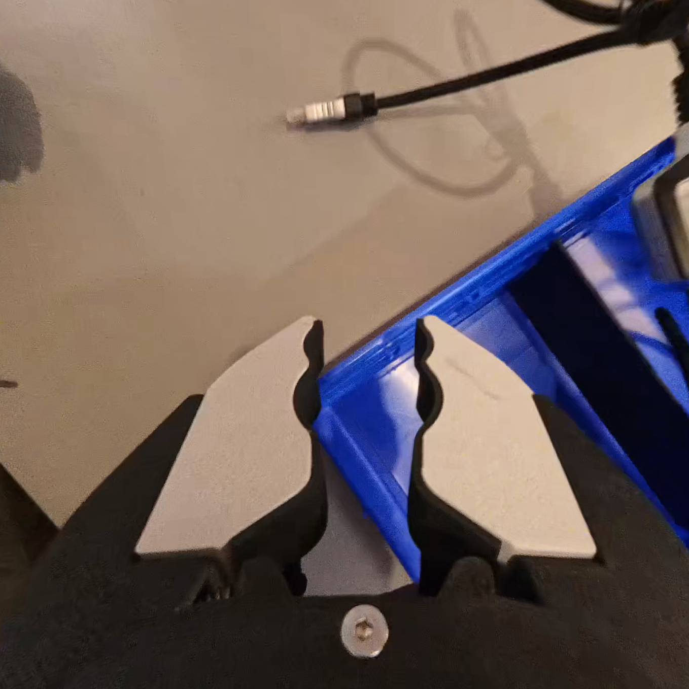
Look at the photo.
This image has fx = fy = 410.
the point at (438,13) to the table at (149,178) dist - 9.2 inches
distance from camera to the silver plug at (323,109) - 10.8 inches
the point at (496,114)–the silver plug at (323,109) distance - 4.7 inches
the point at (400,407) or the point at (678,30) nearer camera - the point at (678,30)
